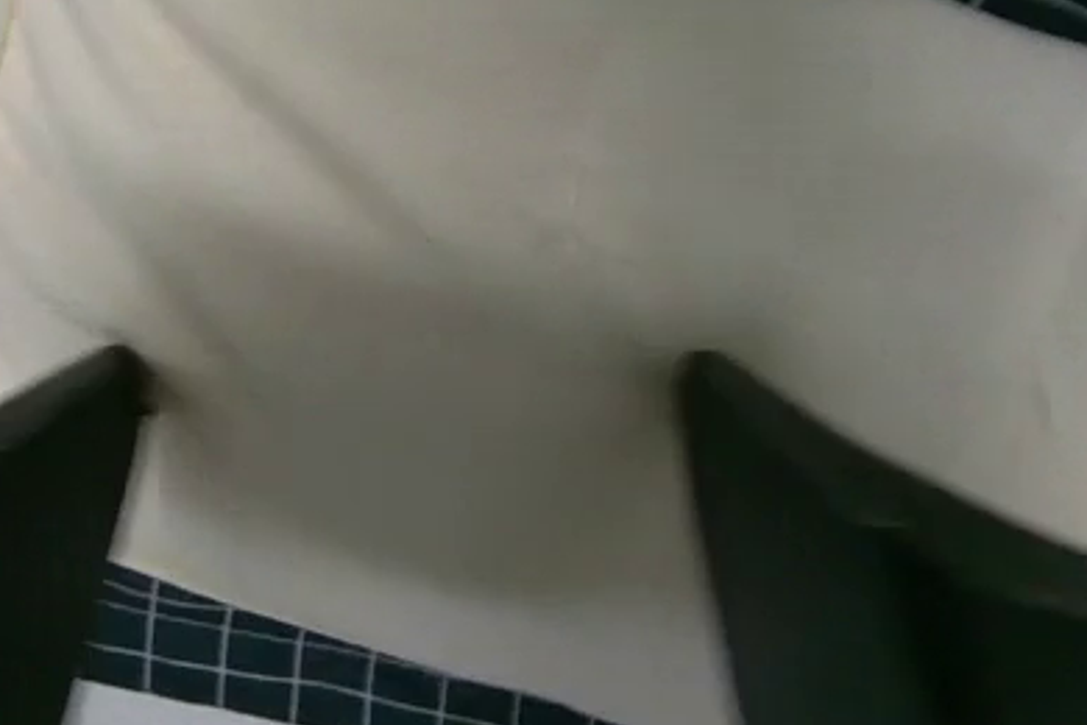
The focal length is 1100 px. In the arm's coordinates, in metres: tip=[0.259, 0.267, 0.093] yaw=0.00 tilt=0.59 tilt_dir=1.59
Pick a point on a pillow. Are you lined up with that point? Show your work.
Pillow: pixel (391, 110)
Spot straight below the gripper: (410, 370)
Gap right in the image ≈ -0.002 m
Gap up in the image ≈ 0.036 m
Image right, in the arm's axes = (cos(yaw), sin(yaw)) = (cos(0.00), sin(0.00)) = (1.000, 0.000)
Image up, in the arm's axes = (-sin(yaw), cos(yaw)) = (0.000, 1.000)
Move = gap right * image right + gap up * image up = -0.002 * (1.000, 0.000) + 0.036 * (0.000, 1.000) = (-0.002, 0.036) m
Goal = tip + move = (0.259, 0.267) + (-0.002, 0.036) = (0.257, 0.303) m
Distance to move = sqrt((-0.002)^2 + 0.036^2) = 0.036 m
Lined up (within 0.02 m)? 0.036 >= 0.02, so no
